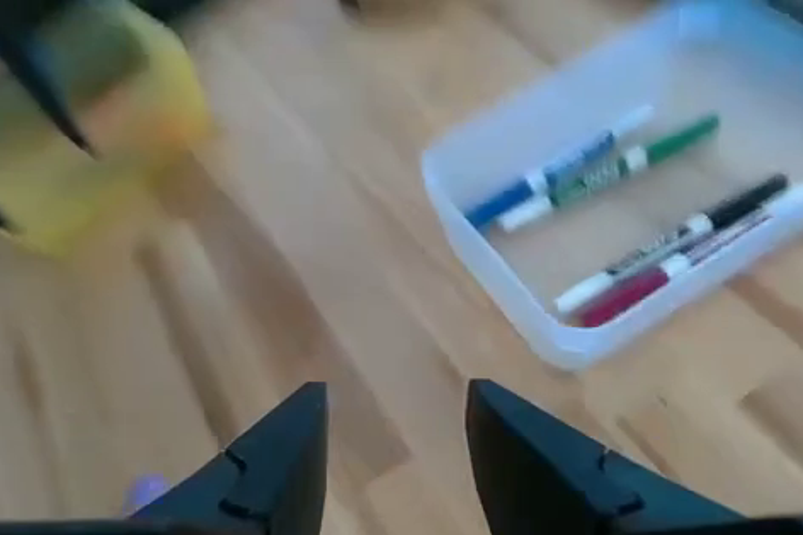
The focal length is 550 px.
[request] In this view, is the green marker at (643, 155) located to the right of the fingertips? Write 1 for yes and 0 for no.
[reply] 1
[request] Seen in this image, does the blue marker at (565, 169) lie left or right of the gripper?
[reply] right
